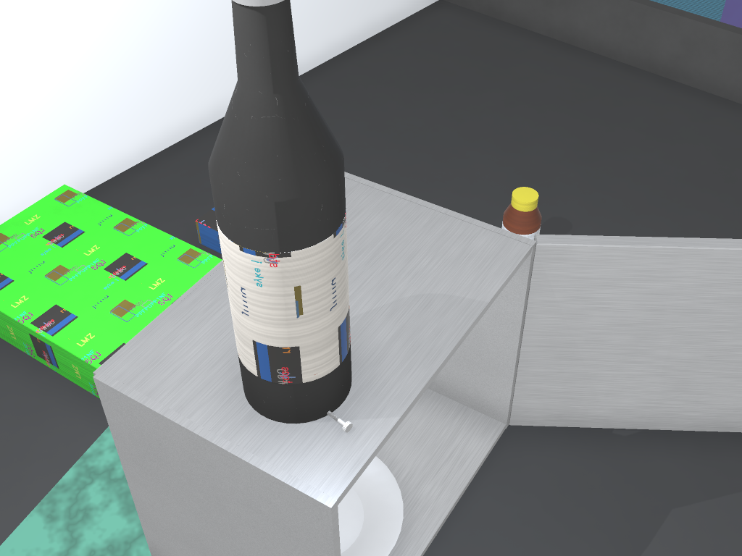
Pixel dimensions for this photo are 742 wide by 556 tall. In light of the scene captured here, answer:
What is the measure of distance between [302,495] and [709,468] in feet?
1.559

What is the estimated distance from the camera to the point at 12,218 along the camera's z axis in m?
1.060

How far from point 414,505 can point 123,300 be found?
38.5 cm

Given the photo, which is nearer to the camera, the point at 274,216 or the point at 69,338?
the point at 274,216

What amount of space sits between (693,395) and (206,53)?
80.1 cm

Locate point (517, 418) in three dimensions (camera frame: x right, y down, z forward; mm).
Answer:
(145, 140, 880)

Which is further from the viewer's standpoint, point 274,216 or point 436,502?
point 436,502

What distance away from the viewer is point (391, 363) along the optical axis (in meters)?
0.632

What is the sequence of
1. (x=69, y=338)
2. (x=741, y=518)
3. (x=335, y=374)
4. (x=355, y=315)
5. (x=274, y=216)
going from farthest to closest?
(x=69, y=338) → (x=741, y=518) → (x=355, y=315) → (x=335, y=374) → (x=274, y=216)

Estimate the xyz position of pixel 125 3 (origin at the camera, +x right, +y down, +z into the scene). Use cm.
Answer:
(-30.8, -34.5, 111.1)

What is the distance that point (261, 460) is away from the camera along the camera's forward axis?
22.44 inches

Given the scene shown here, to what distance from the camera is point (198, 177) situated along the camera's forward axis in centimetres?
121.8

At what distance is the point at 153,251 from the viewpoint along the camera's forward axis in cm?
101.2

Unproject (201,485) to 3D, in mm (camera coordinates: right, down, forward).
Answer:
(-121, 148, 631)

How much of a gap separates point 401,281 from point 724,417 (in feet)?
1.266

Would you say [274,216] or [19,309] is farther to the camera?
[19,309]

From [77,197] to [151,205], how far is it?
4.18 inches

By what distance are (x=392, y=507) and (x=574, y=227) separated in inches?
19.31

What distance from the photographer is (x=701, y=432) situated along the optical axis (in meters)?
0.883

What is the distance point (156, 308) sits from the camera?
0.942 metres

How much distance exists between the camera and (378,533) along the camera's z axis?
2.558 ft

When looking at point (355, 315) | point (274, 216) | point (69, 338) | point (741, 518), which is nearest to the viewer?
point (274, 216)

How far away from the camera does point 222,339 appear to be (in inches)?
25.65
